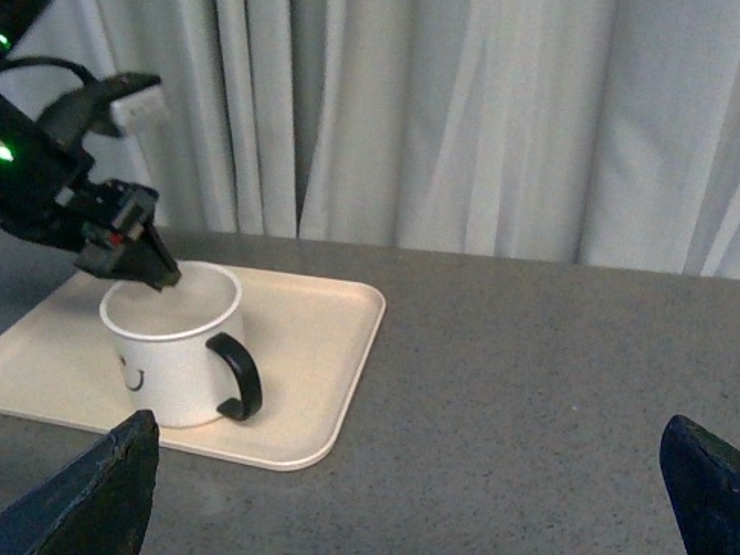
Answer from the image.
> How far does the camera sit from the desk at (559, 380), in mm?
Approximately 475 mm.
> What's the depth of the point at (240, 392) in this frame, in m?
Approximately 0.397 m.
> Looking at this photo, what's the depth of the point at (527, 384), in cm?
Approximately 47.1 cm.
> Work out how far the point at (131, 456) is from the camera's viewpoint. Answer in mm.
Approximately 87 mm.
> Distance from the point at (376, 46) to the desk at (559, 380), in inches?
Approximately 13.3 in.
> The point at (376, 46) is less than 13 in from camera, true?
Nope.
